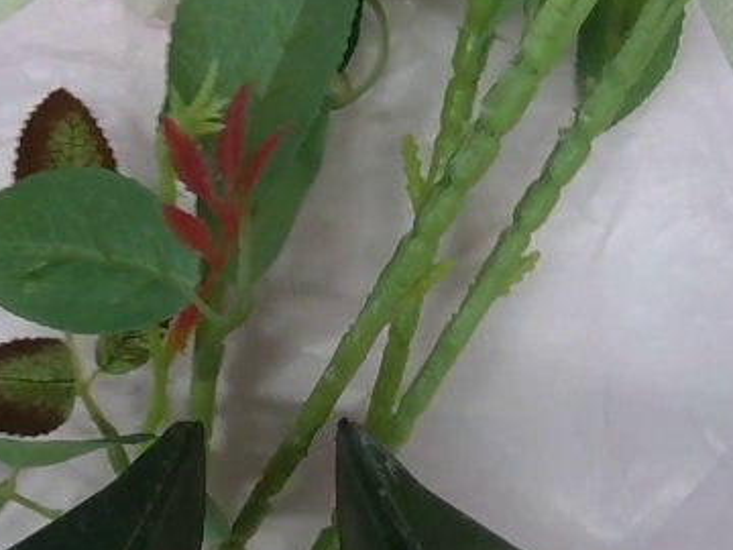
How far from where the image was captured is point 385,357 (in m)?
0.163

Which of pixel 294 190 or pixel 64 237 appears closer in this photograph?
pixel 64 237

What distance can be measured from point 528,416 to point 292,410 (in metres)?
0.050

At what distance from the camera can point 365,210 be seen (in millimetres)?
165

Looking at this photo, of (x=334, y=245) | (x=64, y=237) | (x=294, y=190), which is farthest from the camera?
(x=334, y=245)

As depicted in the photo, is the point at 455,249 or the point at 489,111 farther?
the point at 455,249

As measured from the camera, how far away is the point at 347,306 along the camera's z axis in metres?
0.168

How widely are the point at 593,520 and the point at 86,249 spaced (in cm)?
11.8

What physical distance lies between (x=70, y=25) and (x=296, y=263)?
0.068 m

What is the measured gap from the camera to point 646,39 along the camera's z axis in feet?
0.457

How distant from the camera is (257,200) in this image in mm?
135

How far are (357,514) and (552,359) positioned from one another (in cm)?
7.1

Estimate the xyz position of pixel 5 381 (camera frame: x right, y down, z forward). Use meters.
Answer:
(-0.061, 0.018, 0.128)

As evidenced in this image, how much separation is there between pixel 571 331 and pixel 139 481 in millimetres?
97

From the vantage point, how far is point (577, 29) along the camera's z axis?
0.136 meters

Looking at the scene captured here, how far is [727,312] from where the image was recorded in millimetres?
166

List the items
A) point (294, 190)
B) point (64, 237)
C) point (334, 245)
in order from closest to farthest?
point (64, 237) → point (294, 190) → point (334, 245)

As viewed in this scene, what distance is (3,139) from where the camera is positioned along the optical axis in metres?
0.168

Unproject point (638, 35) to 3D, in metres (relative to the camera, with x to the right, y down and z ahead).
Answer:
(0.044, -0.038, 0.138)

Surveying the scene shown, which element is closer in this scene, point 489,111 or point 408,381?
point 489,111

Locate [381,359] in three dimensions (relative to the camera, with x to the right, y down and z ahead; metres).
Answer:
(0.003, 0.017, 0.165)

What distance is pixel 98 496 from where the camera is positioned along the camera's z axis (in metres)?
0.099

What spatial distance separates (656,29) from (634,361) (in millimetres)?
64
